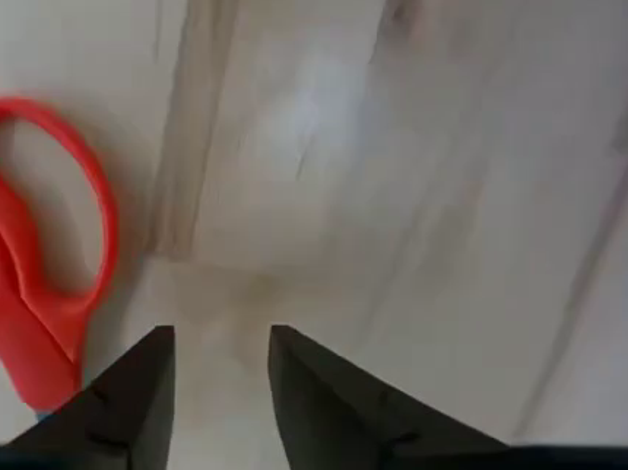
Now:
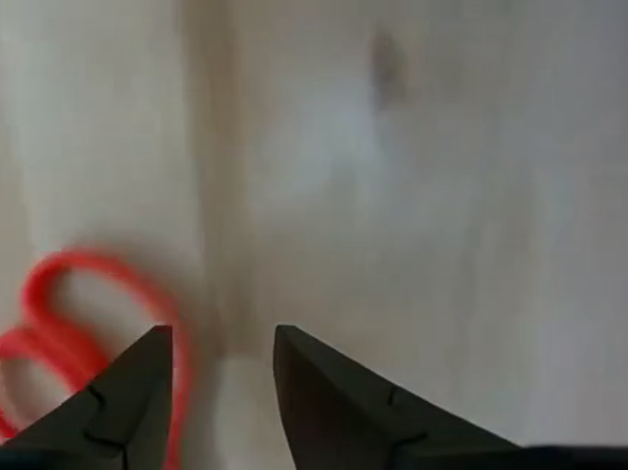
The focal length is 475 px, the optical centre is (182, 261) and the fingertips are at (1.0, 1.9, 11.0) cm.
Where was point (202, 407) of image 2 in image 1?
[118, 298]
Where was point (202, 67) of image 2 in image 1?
out of view
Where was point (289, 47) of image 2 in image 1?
out of view
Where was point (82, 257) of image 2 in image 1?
[31, 110]
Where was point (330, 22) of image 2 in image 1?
out of view
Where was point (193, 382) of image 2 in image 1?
[115, 268]
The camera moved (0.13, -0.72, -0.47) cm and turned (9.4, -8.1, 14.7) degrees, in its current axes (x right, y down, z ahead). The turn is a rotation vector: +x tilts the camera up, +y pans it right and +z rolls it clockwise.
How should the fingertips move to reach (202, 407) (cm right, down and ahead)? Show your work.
In image 1: (118, 298)
Lens distortion: small
Without the rotation = (118, 298) rotated by (-9.4, 8.1, -14.7) degrees = (206, 384)
Shift in y = 384 - 407 = -23 px
Pixels from centre = 384 - 261 = 123 px
Depth = (focal length * move down - pixels from centre * move ahead) / shift = (475 * (-0.72) - 123 * (-0.47)) / (-23) = (-342 - (-57.81)) / (-23) = -284.19 / (-23) = 12.4 cm
Right of the camera = (x - centre x) * depth / focal length = (202 - 182) * 12.4 / 475 = 0.5 cm
Down from the camera = (y - centre y) * depth / focal length = (407 - 261) * 12.4 / 475 = 3.8 cm
Offset = (right, down, depth) - fingertips = (0.5, 3.8, 12.4) - (1.0, 1.9, 11.0) = (-0.5, 1.9, 1.4) cm
Between the fingers? no
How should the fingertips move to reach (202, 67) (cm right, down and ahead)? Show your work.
In image 1: out of view, so can't triangulate
Depth by eye ≈ 11.5 cm
Right of the camera = (x - centre x) * depth / focal length = (202 - 182) * 11.5 / 475 = 0.5 cm
Down from the camera = (y - centre y) * depth / focal length = (67 - 261) * 11.5 / 475 = -4.7 cm
Offset = (right, down, depth) - fingertips = (0.5, -4.7, 11.5) - (1.0, 1.9, 11.0) = (-0.5, -6.6, 0.5) cm
Between the fingers? no
